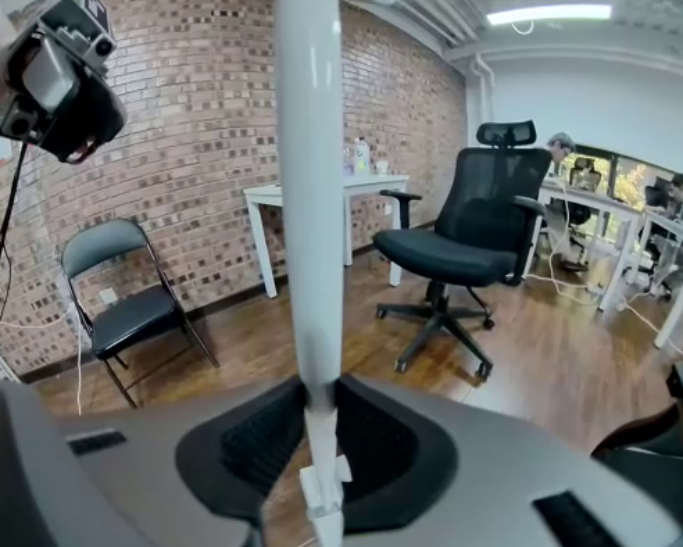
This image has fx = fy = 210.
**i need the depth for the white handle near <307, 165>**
From the viewpoint of this photo, the white handle near <307, 165> is 0.06 m away.

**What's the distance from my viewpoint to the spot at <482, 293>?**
The camera depth at the spot at <482, 293> is 1.34 m.

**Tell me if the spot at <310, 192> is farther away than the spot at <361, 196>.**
no

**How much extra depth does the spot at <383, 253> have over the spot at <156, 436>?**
The distance from the camera to the spot at <383, 253> exceeds that to the spot at <156, 436> by 0.80 m.

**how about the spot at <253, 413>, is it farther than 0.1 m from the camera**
no

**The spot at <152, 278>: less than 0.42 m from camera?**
no

